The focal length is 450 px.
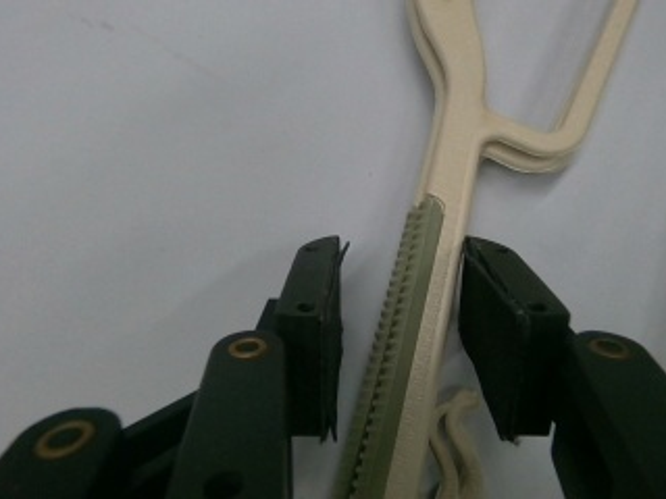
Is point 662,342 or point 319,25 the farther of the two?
point 319,25

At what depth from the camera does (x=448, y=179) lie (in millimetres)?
106

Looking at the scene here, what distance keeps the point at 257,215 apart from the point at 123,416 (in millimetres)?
58

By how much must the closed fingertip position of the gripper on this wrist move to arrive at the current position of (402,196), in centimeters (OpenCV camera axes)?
(0.4, -2.2, 1.0)

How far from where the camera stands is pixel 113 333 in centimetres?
11.3

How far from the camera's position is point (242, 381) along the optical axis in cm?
6.3

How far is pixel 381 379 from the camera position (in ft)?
0.286

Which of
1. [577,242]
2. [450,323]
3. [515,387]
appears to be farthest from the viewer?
[577,242]

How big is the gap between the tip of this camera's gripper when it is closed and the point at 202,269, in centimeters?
4.9

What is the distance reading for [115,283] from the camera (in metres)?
0.117

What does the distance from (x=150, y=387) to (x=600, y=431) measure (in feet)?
0.305

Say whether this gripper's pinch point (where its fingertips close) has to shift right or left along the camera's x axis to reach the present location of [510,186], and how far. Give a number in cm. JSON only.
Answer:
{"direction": "right", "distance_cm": 3.3}

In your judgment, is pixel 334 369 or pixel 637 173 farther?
pixel 637 173

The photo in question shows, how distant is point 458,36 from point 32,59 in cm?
13.3

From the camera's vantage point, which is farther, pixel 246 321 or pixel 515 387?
pixel 246 321

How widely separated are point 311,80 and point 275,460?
11.6 cm

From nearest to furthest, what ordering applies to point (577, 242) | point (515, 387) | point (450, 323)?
point (515, 387) < point (450, 323) < point (577, 242)

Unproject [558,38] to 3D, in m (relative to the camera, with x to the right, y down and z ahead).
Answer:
(0.073, -0.068, 0.141)

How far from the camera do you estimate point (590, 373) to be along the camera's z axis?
61mm

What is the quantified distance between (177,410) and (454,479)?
0.200 feet

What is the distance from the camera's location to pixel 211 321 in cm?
11.3

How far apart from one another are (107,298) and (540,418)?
0.102m

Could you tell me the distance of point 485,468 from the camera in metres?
0.097

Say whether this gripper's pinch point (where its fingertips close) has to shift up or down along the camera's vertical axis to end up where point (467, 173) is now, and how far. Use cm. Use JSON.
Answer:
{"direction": "up", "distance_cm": 2.6}

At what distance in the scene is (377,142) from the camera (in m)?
0.129

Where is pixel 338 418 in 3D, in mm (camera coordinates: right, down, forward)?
(1, 36, 97)

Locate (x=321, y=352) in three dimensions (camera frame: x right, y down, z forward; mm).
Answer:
(-2, 17, 74)
